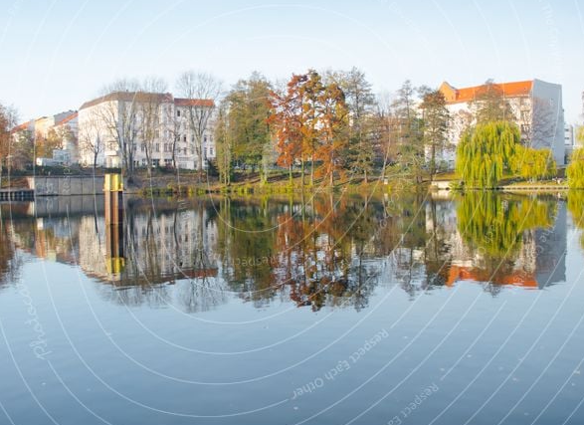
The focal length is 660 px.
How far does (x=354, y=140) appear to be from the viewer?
4727 cm

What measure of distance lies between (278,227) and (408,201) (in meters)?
16.9

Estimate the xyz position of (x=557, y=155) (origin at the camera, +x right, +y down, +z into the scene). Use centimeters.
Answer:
(2610, -560, 6558)

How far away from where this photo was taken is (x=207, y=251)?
55.9 ft

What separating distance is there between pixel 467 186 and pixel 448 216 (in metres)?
23.3

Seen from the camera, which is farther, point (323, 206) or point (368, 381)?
point (323, 206)

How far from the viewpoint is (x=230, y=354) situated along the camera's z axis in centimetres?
785

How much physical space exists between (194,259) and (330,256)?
3213mm

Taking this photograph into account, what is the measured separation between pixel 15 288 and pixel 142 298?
2.94m

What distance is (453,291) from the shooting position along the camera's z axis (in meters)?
11.2

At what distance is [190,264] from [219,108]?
3753cm

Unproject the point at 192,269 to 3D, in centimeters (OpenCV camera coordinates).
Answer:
(-213, 121, 1407)

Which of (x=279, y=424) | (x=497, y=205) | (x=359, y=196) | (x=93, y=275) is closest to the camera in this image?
(x=279, y=424)

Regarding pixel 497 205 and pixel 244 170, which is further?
pixel 244 170

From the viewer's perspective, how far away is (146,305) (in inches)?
416

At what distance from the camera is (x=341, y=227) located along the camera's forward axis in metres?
22.6

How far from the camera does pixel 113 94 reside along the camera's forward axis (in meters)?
50.8

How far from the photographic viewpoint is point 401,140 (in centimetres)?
5071

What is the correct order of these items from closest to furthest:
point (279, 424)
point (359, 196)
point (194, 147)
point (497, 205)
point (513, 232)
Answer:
point (279, 424) → point (513, 232) → point (497, 205) → point (359, 196) → point (194, 147)

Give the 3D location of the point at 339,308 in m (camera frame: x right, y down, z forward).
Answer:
(0.73, 1.45, 10.15)

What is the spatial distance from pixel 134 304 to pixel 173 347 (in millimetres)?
2769

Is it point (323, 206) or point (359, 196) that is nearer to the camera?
point (323, 206)

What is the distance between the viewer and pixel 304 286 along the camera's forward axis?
11.9m
